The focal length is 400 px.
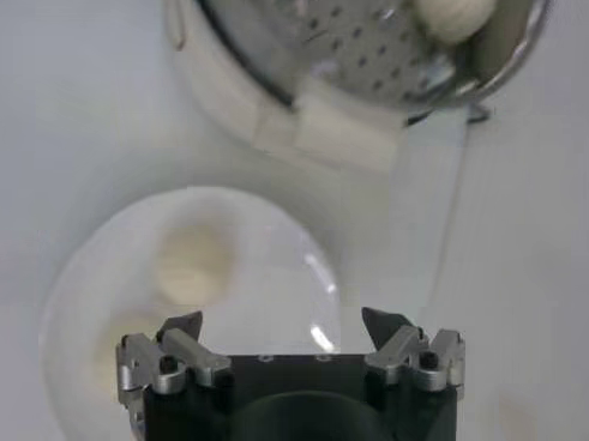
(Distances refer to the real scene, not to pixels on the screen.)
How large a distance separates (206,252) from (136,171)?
0.109 metres

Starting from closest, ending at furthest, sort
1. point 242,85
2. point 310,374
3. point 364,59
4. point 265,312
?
point 310,374 < point 242,85 < point 364,59 < point 265,312

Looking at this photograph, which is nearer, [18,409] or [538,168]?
[18,409]

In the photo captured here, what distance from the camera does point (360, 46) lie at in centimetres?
34.2

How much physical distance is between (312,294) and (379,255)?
112 mm

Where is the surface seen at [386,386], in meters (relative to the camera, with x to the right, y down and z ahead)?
(0.034, 0.062, 0.151)

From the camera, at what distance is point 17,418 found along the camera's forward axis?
34.6 cm

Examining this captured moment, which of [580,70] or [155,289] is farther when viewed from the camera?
[580,70]

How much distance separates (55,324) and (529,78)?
68.6cm

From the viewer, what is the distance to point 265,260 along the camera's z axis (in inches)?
17.19

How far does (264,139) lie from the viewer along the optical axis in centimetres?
31.1

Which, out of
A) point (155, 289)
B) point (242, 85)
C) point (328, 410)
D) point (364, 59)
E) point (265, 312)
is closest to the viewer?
point (328, 410)

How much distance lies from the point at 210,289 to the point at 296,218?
0.128 metres

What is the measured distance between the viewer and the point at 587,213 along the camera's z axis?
2.127 feet

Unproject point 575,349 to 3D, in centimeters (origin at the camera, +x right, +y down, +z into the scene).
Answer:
(43.5, 20.1, 64.2)

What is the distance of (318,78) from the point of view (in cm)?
25.5

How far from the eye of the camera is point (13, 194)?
1.156ft

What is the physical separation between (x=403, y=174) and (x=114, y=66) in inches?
14.27

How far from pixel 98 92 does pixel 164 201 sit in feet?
0.424

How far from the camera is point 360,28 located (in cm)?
34.1

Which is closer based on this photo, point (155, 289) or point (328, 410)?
point (328, 410)

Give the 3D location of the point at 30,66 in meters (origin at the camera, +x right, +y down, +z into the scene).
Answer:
(-0.251, -0.147, 0.361)

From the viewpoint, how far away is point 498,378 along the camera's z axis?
57.7cm
